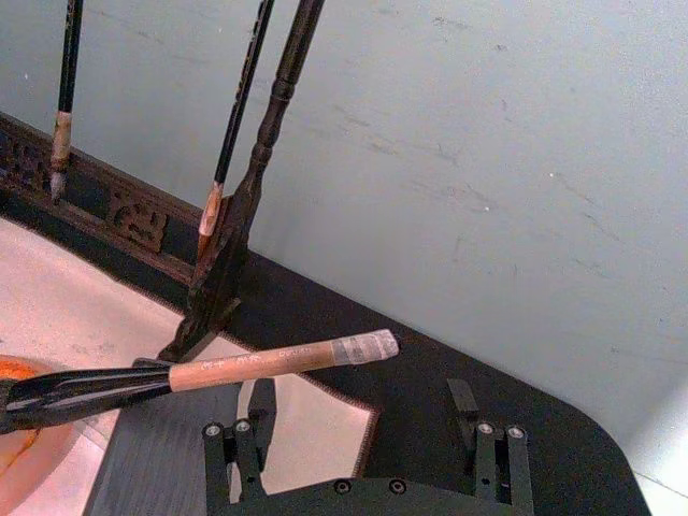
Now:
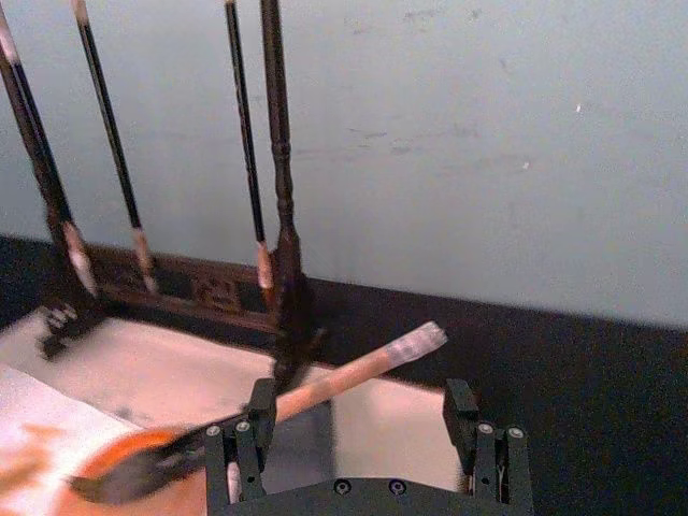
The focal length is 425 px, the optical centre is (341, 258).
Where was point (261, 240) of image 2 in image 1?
[220, 181]
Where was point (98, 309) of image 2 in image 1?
out of view
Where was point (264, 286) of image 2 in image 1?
[203, 233]
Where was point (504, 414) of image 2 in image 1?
[399, 436]
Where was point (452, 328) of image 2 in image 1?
hidden
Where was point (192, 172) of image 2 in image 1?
[141, 79]
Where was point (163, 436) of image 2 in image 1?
[19, 370]
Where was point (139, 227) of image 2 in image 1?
[67, 111]
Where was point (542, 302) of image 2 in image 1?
[449, 338]
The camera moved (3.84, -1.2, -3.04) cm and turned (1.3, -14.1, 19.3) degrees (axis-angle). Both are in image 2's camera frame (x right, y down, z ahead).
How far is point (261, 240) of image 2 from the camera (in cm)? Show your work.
Match in image 1: (220, 181)
Lens distortion: small
With the camera's turn undone = (220, 181) rotated by (-1.3, 14.1, -19.3) degrees = (310, 219)
Disparity in x = 310 - 261 = 49 px
Pixels from centre = 310 - 341 = -31 px
Depth = (focal length * move right - pixels from centre * move ahead) / disparity = (425 * 3.84 - (-31) * (-3.04)) / 49 = (1632 - 94.24) / 49 = 1537.76 / 49 = 31.4 cm
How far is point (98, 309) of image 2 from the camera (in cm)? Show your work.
Match in image 1: out of view, so can't triangulate
Estimated depth ~ 45.8 cm
